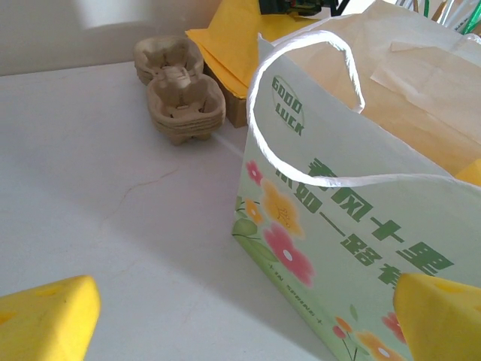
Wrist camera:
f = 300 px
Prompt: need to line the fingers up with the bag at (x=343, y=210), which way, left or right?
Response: right

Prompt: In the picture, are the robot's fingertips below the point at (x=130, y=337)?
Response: no

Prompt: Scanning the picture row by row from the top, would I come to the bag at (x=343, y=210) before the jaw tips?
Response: yes

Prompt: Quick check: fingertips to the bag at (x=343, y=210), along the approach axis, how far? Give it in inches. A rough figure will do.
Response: 3

